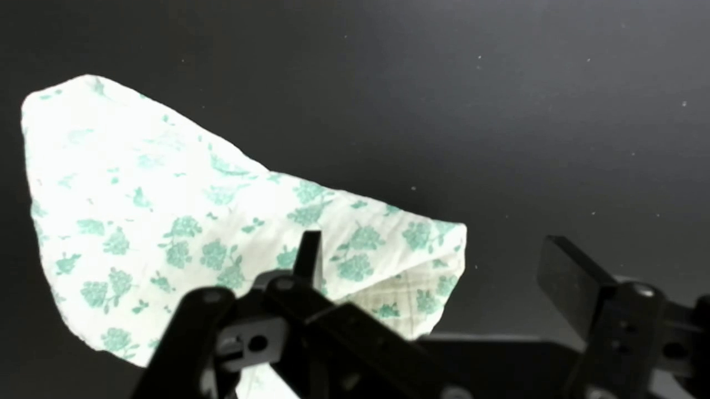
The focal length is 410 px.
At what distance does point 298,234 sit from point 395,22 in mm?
116

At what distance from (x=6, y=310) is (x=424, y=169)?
0.264 metres

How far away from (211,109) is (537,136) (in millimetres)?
173

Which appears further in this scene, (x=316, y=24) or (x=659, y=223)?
(x=659, y=223)

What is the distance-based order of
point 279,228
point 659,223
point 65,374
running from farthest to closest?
point 65,374, point 659,223, point 279,228

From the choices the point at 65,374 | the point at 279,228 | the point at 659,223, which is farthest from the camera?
the point at 65,374

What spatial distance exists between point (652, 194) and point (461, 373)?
203mm

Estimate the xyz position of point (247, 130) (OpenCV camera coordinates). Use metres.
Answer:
(-0.059, -0.038, 0.217)

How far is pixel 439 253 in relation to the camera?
0.203m

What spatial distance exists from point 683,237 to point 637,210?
32 mm

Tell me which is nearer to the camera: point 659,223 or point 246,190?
point 246,190

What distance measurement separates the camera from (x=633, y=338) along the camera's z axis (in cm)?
8.8

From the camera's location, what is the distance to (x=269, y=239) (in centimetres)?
19.7

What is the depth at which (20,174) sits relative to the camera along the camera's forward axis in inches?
8.85

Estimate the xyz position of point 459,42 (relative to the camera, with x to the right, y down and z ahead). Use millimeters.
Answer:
(51, -80, 205)

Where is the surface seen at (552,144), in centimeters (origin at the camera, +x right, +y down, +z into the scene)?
(10.4, -3.1, 21.7)

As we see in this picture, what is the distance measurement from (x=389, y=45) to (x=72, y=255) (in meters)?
0.188

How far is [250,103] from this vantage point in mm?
213

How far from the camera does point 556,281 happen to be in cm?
14.8

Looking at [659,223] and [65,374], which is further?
[65,374]

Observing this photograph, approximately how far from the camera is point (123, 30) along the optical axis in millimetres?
205

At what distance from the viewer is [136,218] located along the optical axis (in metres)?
0.195

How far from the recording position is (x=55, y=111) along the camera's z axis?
179mm
